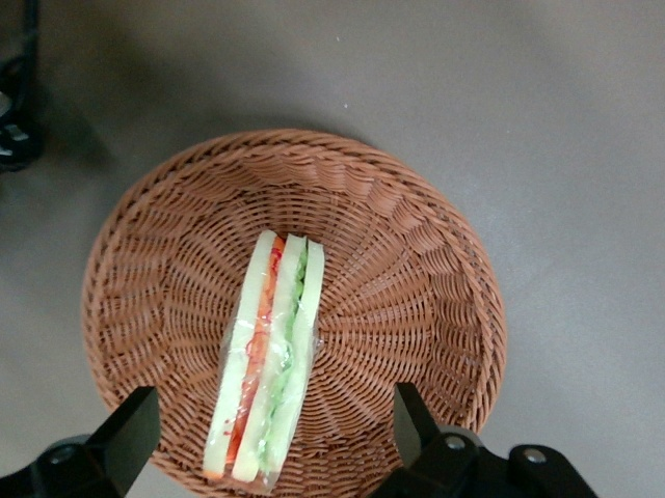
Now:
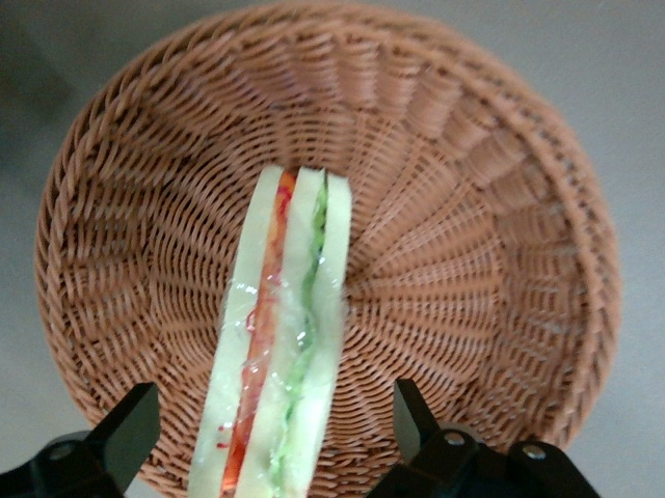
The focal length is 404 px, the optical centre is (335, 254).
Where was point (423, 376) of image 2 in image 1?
[373, 390]
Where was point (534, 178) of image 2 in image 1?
[451, 257]
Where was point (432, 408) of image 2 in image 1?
[379, 415]
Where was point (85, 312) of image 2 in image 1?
[116, 331]
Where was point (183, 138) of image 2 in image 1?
[201, 204]
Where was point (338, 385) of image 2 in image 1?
[307, 394]
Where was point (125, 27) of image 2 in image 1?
[159, 115]
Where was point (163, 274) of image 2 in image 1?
[176, 302]
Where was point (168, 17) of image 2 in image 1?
[194, 111]
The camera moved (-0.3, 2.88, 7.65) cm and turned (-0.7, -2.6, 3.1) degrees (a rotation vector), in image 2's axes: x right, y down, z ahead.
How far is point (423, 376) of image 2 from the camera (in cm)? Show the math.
Match in image 1: (373, 390)
Lens distortion: small
Corrected for the turn = (373, 390) rotated by (0.7, 2.6, -3.1) degrees = (399, 383)
Parallax in x = 399 − 423 = -24 px
Pixels from centre = 399 − 335 = 64 px
Depth = (focal length × move right − pixels from centre × move ahead) / parallax = (404 × (-0.3) − 64 × 7.65) / (-24) = (-121.2 − 489.6) / (-24) = -610.8 / (-24) = 25.4 cm
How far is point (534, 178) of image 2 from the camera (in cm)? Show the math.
Match in image 1: (451, 257)
Lens distortion: small
Corrected for the turn = (451, 257) rotated by (0.7, 2.6, -3.1) degrees = (471, 245)
Parallax in y = 245 − 178 = 67 px
Pixels from centre = 245 − 254 = -9 px
Depth = (focal length × move down − pixels from centre × move ahead) / parallax = (404 × 2.88 − (-9) × 7.65) / 67 = (1163.52 − (-68.85)) / 67 = 1232.37 / 67 = 18.4 cm
